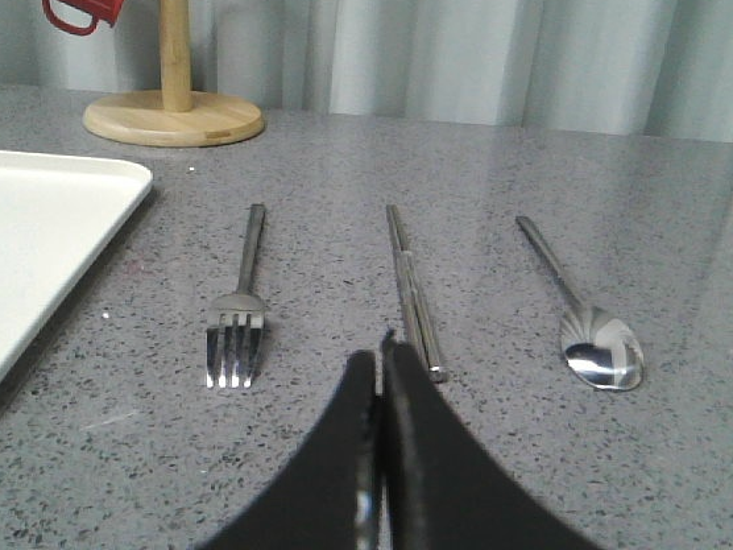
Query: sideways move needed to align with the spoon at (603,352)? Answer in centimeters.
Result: 10.0 centimeters right
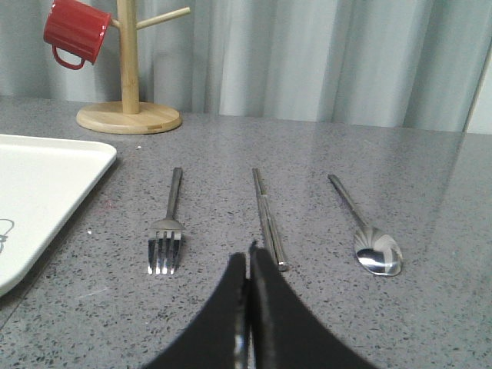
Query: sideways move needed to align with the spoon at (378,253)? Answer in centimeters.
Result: 10.1 centimeters right
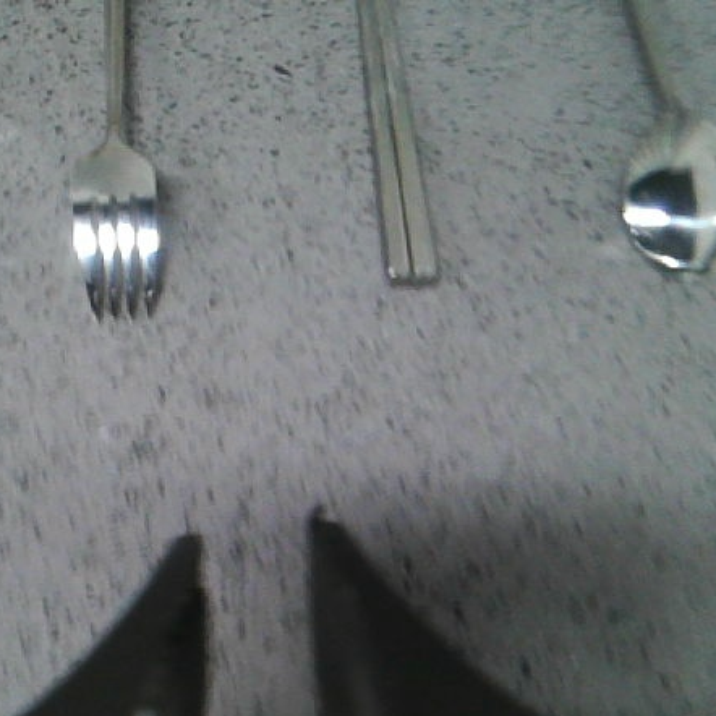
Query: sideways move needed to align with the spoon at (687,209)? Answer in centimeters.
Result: 12.4 centimeters right
